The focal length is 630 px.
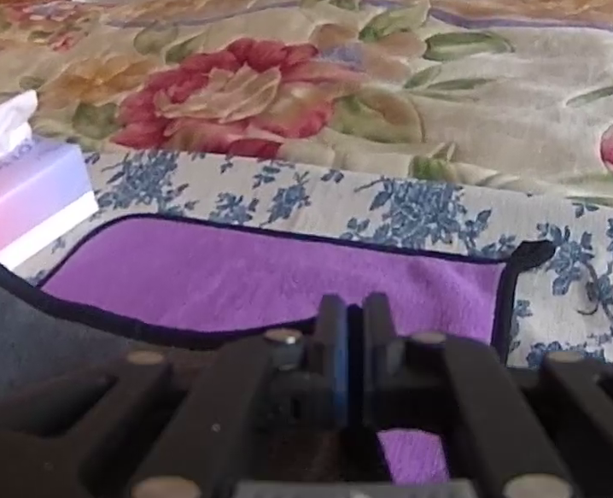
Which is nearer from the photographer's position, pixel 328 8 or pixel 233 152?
pixel 233 152

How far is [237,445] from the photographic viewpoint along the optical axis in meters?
0.069

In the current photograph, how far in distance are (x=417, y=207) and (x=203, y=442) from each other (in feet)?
1.139

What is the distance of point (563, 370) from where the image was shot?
0.270ft

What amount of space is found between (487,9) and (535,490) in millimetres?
730

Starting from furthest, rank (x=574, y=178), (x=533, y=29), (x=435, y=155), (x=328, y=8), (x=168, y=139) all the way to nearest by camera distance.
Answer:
(x=328, y=8), (x=533, y=29), (x=168, y=139), (x=435, y=155), (x=574, y=178)

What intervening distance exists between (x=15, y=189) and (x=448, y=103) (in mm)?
378

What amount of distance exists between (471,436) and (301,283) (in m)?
0.291

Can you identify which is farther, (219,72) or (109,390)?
(219,72)

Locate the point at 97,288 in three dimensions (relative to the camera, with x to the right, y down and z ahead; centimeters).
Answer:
(-12.9, 2.7, 37.7)

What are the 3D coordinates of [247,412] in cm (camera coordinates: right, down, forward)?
(-0.7, 2.0, 7.7)

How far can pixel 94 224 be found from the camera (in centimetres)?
44.9

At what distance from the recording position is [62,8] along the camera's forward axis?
38.68 inches

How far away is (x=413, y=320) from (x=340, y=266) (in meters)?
0.066

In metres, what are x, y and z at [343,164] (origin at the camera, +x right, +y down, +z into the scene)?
(0.028, -0.064, 0.475)

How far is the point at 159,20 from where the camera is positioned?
0.875 meters

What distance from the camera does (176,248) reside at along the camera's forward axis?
0.401 meters

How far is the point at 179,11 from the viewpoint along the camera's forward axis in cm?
88.3

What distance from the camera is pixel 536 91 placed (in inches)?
21.63

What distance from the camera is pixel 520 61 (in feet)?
2.011

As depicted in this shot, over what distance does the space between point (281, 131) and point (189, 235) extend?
0.624ft

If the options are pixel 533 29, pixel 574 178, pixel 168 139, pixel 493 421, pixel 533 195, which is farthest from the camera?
pixel 533 29

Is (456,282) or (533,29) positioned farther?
(533,29)
